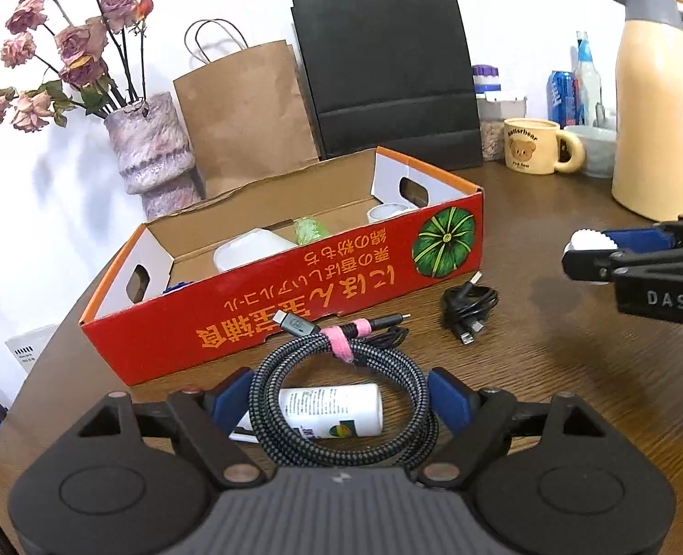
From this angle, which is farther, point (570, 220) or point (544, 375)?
point (570, 220)

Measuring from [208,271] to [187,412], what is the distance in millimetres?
339

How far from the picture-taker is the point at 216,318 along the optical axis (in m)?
0.234

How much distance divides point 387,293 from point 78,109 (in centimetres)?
72.5

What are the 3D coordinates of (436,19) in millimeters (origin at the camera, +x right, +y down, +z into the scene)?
(146, -401, 403)

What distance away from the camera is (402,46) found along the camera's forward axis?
42.8 centimetres

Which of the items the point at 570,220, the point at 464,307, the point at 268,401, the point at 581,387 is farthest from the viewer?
the point at 570,220

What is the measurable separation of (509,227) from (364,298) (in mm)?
196

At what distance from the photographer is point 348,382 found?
21.3 centimetres

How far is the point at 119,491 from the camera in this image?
4.3cm

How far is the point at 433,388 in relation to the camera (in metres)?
0.137

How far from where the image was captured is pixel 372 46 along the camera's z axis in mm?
428

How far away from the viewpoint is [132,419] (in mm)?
71

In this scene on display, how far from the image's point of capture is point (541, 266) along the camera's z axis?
0.272 meters

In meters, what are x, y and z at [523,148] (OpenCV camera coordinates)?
(0.284, -0.205, 0.453)

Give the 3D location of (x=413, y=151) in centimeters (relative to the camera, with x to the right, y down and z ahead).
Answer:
(11.4, -20.1, 51.3)

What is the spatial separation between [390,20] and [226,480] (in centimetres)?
56.2

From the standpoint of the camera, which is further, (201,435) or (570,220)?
(570,220)

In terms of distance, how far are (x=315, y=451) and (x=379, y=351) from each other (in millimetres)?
70

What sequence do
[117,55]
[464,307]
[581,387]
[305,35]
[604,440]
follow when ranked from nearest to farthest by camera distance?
1. [604,440]
2. [581,387]
3. [464,307]
4. [305,35]
5. [117,55]

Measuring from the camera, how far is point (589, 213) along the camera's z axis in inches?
13.18

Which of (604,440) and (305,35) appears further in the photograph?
(305,35)

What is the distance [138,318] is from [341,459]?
7.11 inches
